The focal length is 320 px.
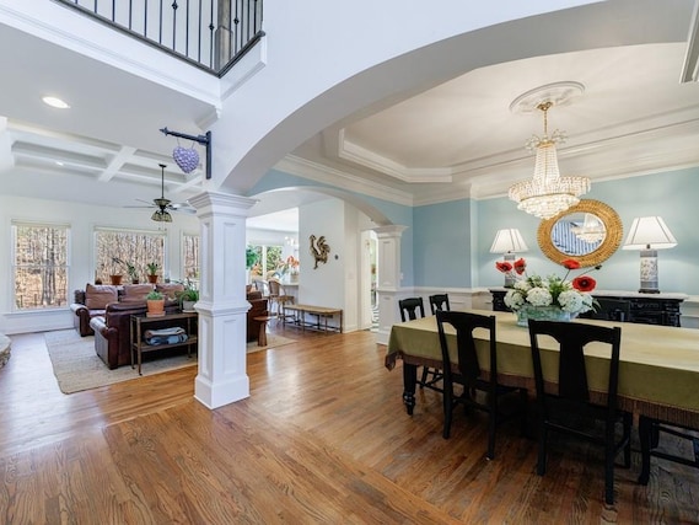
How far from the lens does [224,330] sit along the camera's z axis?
297 cm

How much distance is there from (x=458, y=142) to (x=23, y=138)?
581 cm

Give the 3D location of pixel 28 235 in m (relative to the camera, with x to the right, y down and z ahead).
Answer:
(-6.47, -0.54, 6.02)

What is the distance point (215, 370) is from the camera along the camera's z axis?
114 inches

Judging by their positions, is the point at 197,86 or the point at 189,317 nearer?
the point at 197,86

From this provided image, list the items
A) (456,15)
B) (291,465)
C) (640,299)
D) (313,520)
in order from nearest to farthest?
(456,15), (313,520), (291,465), (640,299)

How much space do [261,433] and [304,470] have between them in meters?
0.59

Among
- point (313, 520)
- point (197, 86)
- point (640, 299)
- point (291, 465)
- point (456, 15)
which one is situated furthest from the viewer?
point (640, 299)

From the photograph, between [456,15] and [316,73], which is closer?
[456,15]

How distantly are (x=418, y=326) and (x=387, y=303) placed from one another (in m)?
2.80

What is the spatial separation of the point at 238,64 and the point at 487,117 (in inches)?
92.7

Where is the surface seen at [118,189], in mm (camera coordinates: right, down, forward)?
(-4923, -1536, 6455)

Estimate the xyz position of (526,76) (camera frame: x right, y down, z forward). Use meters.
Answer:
(1.37, -1.45, 2.55)

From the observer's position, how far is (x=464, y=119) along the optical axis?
324cm

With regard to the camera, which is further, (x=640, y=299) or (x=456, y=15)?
(x=640, y=299)

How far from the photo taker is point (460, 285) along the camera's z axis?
5210 millimetres

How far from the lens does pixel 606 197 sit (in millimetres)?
4259

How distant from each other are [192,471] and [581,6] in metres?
2.99

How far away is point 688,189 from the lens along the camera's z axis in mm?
3801

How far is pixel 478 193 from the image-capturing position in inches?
205

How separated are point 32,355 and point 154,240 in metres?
3.71

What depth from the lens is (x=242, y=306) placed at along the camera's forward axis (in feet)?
10.1

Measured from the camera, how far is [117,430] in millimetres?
2401
